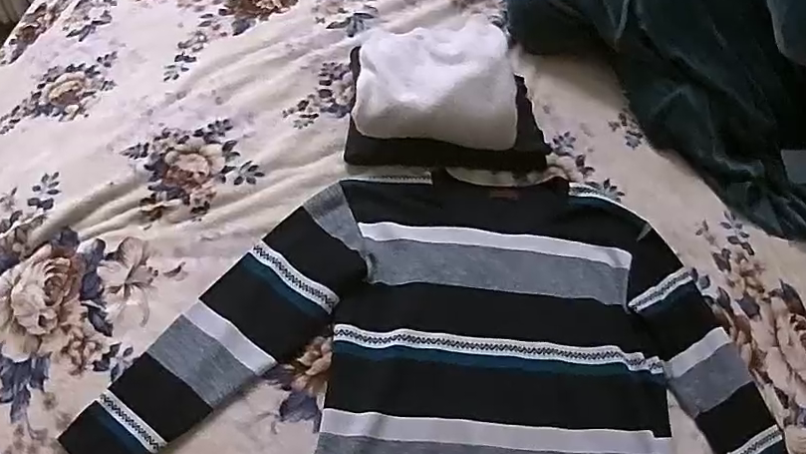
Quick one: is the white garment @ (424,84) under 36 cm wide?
Yes.

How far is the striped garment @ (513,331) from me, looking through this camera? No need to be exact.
Around 74 cm.

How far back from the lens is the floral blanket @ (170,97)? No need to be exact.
Around 101 cm.

